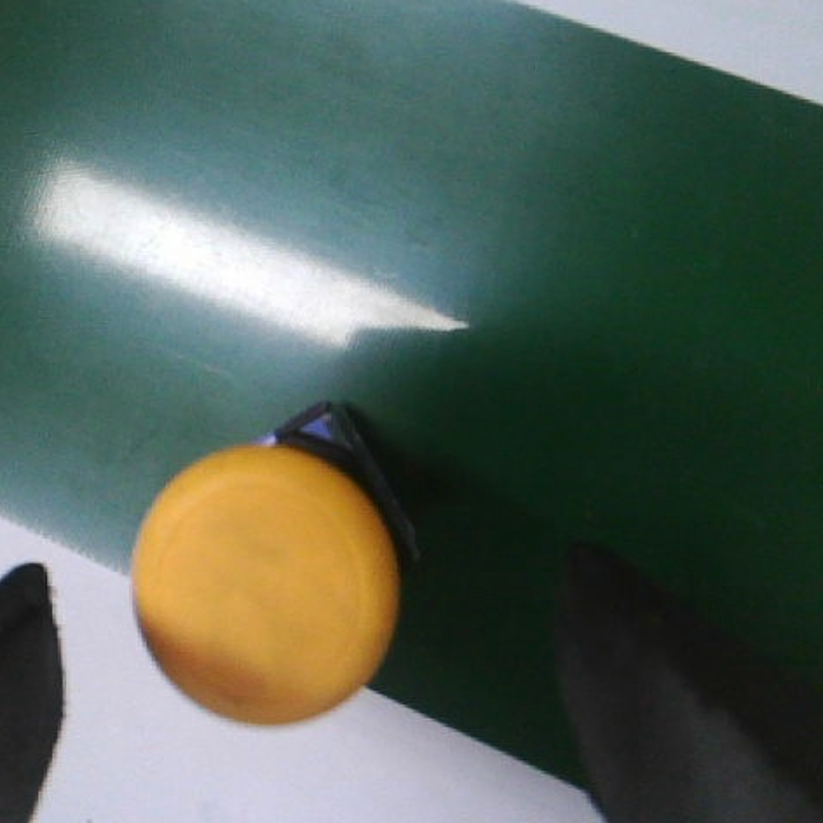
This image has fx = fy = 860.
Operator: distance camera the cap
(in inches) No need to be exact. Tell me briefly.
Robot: 4 in, roughly.
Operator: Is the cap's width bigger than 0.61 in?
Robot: yes
